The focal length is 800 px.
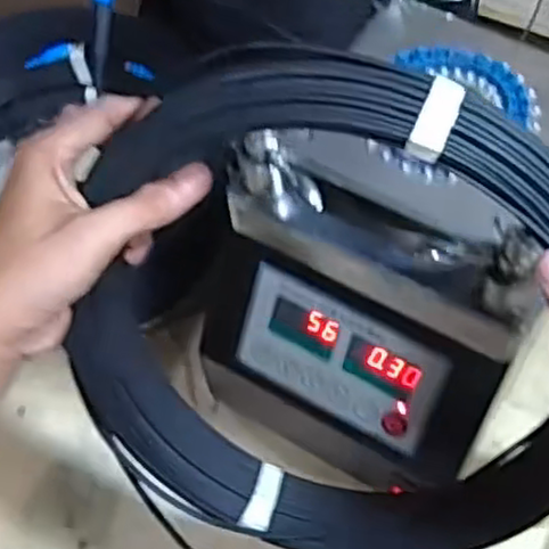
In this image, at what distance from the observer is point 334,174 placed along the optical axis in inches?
20.13

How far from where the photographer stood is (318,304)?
0.56 metres

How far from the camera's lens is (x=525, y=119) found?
0.51 metres

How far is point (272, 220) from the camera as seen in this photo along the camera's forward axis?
542mm

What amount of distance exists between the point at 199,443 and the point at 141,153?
0.19 meters

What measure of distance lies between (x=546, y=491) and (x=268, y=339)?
23.1 centimetres

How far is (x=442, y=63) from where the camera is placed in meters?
0.54

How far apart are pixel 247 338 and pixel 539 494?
243 mm

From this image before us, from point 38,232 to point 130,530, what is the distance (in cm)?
36.1

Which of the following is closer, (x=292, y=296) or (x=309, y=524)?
(x=309, y=524)

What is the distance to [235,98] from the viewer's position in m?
0.36

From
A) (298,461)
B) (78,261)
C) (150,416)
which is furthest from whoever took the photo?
(298,461)

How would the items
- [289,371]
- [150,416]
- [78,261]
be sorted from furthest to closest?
[289,371] > [150,416] > [78,261]

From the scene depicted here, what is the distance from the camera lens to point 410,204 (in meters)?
0.49

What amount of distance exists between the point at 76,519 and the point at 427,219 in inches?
15.51

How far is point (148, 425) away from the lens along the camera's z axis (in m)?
0.48

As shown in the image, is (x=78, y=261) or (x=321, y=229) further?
(x=321, y=229)

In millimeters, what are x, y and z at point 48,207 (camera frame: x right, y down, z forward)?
(-106, -31, 387)

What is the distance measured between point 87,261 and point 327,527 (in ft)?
0.77

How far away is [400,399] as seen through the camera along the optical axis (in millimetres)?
546

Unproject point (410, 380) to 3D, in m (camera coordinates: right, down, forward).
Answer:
(0.094, 0.073, 0.541)

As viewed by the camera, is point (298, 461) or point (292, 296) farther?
point (298, 461)

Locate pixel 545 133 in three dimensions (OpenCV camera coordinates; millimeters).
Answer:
(176, -92, 510)
